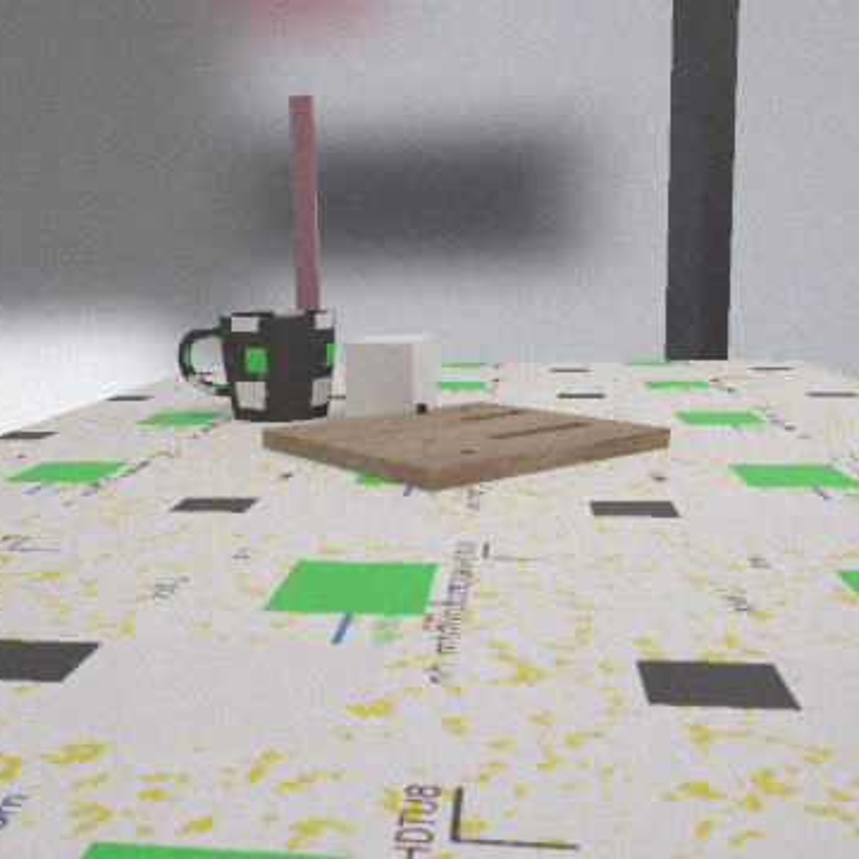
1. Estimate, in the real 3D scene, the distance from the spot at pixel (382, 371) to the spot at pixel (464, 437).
0.145 metres
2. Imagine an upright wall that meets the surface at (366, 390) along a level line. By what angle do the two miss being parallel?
0°
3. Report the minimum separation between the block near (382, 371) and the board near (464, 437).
0.009 metres
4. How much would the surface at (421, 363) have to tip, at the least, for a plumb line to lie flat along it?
0°
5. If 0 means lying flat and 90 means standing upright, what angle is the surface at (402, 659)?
0°
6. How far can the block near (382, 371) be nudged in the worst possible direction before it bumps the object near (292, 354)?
0.018 metres
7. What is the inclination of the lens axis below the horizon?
9°
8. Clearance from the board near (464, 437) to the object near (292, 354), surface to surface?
0.074 metres
